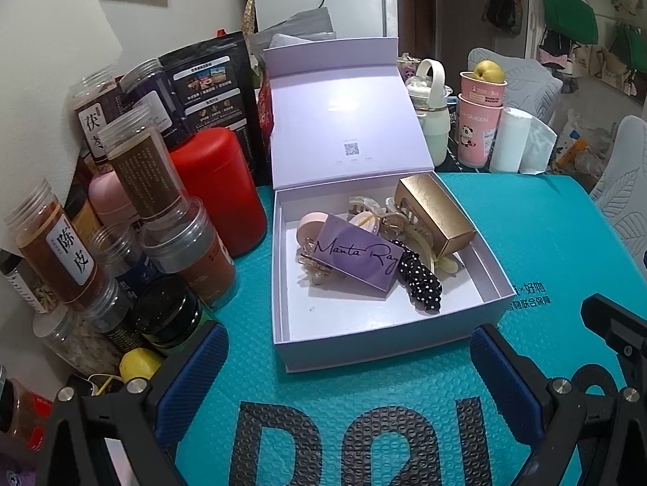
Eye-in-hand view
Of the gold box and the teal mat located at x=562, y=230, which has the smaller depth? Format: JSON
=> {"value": "gold box"}
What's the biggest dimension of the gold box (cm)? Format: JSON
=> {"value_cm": 10.8}
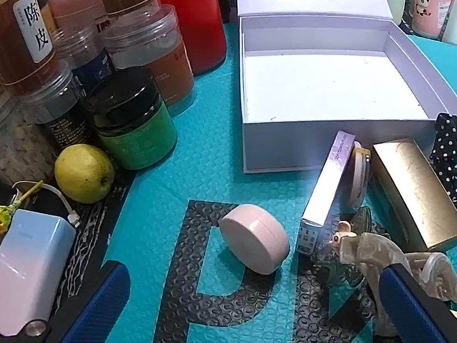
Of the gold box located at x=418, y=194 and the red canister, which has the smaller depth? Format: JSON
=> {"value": "gold box"}
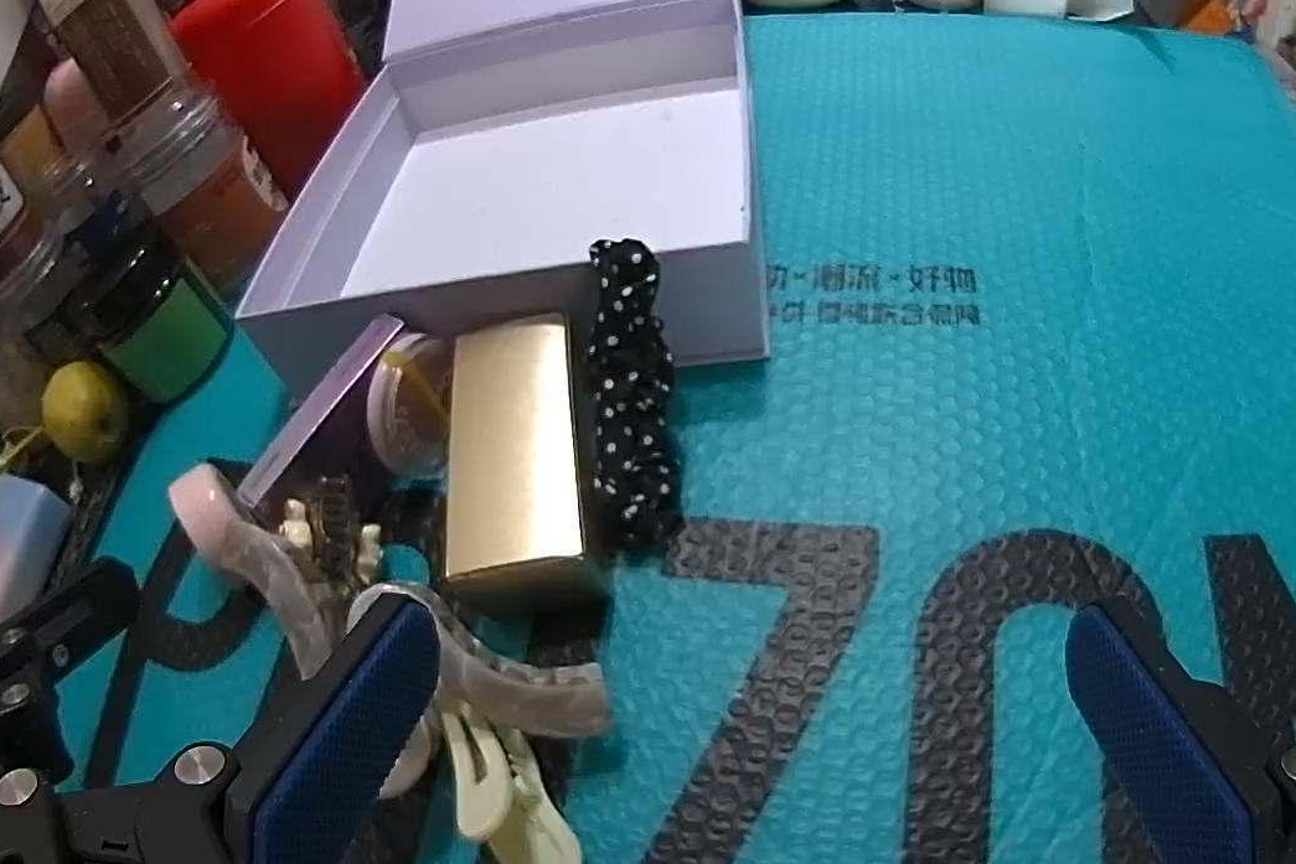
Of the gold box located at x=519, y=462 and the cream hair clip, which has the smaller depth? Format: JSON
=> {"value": "cream hair clip"}
